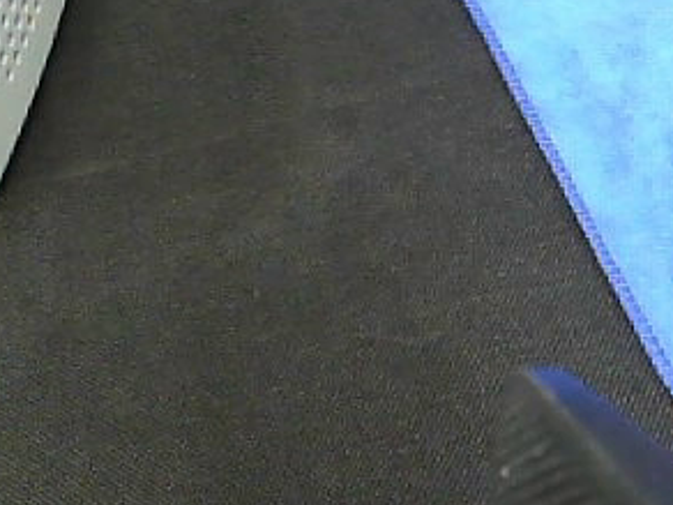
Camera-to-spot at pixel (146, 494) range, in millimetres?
~378 mm

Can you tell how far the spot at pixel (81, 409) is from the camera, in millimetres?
~396 mm

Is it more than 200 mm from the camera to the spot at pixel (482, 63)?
yep

